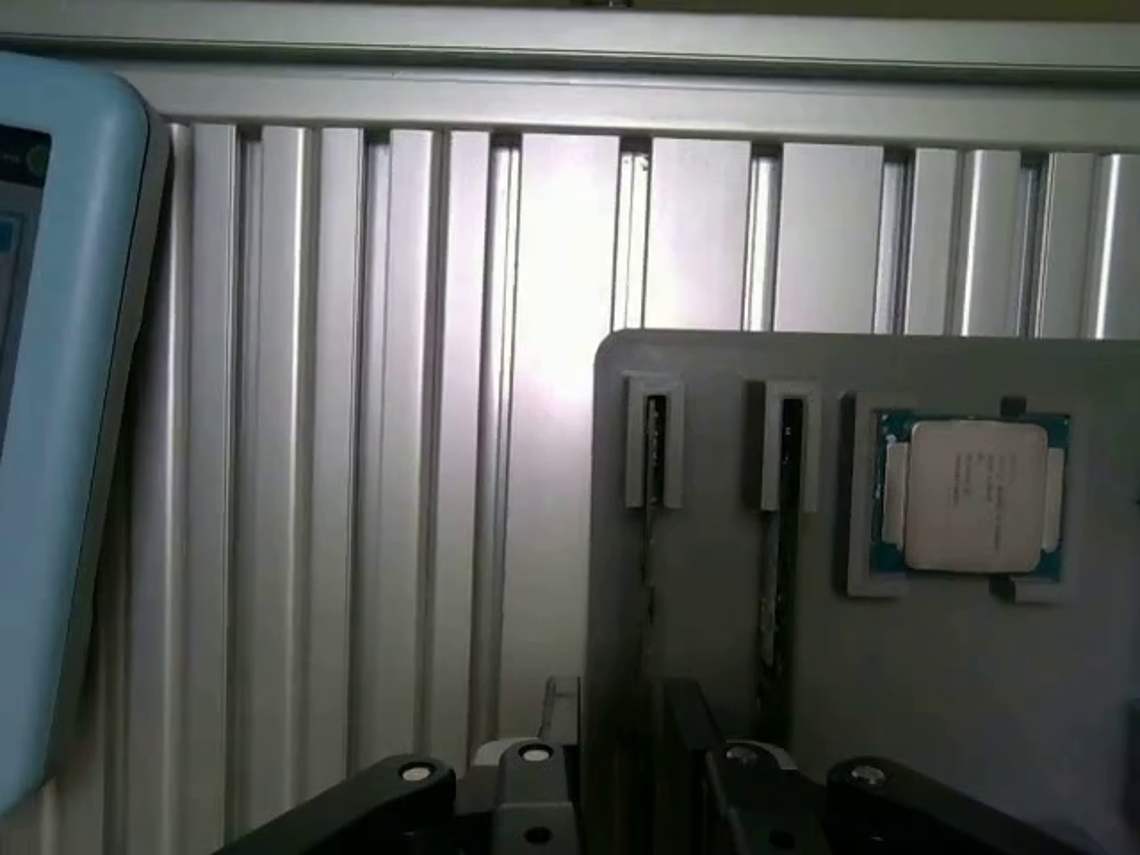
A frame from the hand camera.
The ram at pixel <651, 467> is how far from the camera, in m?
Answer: 0.187
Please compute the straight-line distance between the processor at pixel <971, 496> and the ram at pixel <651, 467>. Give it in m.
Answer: 0.090
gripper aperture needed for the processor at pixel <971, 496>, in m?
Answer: 0.052
